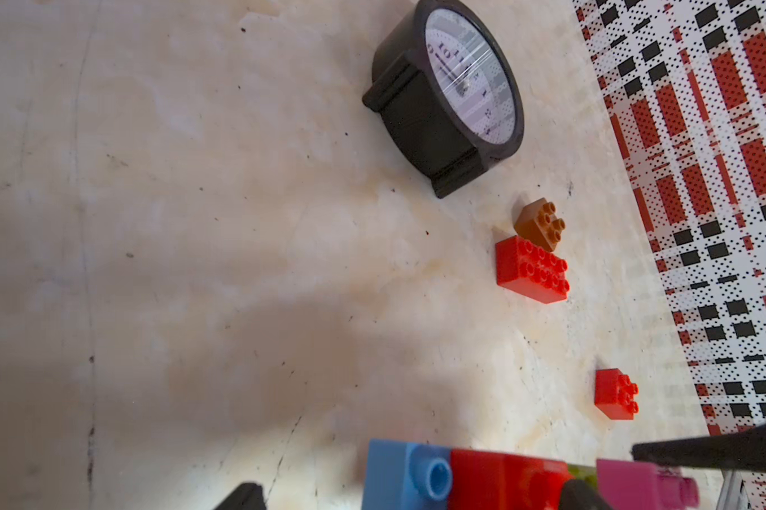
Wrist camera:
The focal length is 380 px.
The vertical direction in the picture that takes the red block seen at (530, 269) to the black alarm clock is up.
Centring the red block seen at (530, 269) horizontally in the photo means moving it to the left.
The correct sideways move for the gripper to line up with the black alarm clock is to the right.
